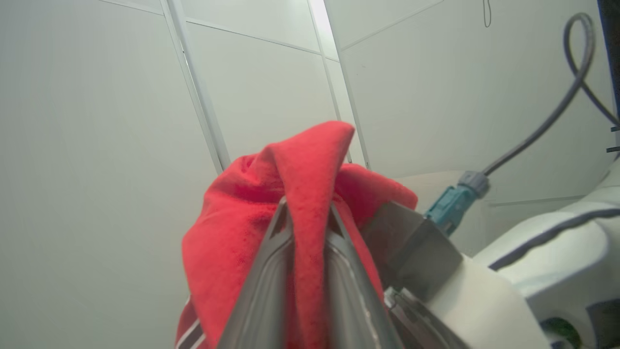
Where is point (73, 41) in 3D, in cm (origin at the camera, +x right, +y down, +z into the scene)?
(-55.6, -30.3, 53.3)

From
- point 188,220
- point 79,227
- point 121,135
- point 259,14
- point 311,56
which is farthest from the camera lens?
point 311,56

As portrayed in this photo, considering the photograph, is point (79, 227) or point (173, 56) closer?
point (79, 227)

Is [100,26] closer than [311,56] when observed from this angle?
Yes

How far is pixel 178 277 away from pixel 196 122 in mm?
480

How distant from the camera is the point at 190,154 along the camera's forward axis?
76.5 centimetres

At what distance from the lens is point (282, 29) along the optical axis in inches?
41.03

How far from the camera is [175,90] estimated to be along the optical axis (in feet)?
2.424

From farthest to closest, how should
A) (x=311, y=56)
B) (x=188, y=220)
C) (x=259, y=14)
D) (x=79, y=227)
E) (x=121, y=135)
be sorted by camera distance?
(x=311, y=56)
(x=259, y=14)
(x=188, y=220)
(x=121, y=135)
(x=79, y=227)

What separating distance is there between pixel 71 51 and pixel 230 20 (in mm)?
476

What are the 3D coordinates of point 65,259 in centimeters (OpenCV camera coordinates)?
(-52.8, 19.6, 49.3)

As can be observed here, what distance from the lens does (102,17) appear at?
0.583 m

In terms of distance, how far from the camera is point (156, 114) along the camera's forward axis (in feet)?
2.264

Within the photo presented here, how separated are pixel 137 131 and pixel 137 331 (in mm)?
520

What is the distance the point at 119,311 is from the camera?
56.0 centimetres

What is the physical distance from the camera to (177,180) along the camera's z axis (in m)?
0.724

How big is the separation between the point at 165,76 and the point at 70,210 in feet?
1.432

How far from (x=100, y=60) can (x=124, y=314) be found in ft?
2.085

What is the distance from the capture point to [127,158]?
0.619 meters

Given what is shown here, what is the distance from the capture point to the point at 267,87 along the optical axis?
37.88 inches

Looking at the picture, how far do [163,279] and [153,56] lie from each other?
642 mm

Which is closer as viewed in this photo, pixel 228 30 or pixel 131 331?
pixel 131 331

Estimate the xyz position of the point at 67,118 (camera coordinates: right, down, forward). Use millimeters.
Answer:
(-551, -114, 522)
